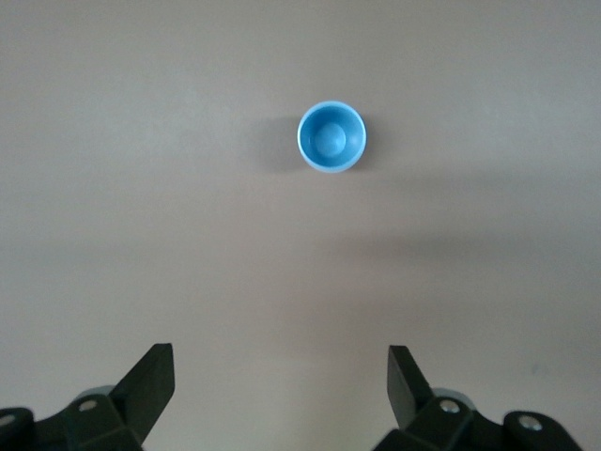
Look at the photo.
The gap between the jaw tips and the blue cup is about 0.402 meters.
